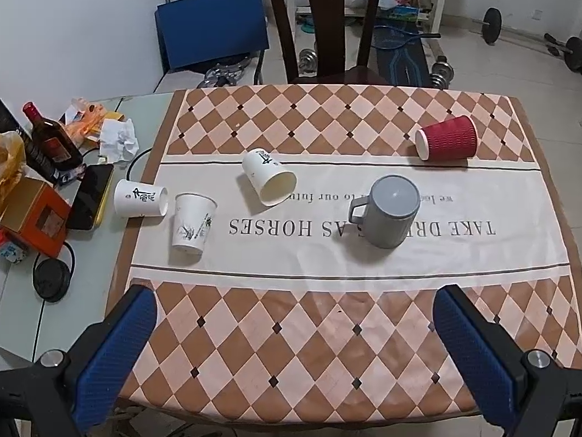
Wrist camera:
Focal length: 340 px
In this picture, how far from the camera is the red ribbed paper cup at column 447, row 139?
Roughly 58.1 cm from the viewpoint.
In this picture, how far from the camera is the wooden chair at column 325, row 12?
Roughly 110.2 cm from the viewpoint.
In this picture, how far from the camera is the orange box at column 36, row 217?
Roughly 49.1 cm from the viewpoint.
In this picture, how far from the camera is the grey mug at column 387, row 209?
Roughly 47.0 cm from the viewpoint.
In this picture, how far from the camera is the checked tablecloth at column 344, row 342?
Roughly 45.8 cm from the viewpoint.
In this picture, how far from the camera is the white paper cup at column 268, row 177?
Roughly 55.1 cm from the viewpoint.
